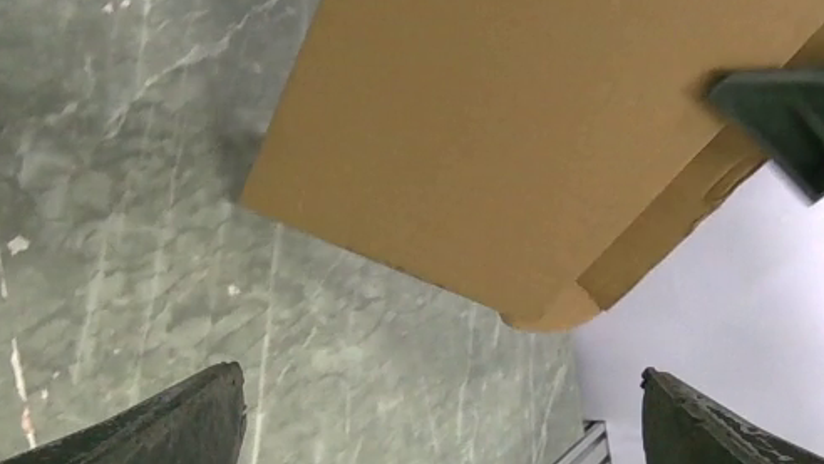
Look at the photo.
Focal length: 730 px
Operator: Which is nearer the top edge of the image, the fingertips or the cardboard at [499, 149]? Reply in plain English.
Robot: The cardboard at [499, 149] is closer to the top edge than the fingertips.
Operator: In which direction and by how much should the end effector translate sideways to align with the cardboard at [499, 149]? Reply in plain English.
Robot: Best guess: 1.7 centimetres right.
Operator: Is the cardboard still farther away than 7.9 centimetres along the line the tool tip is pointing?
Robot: yes
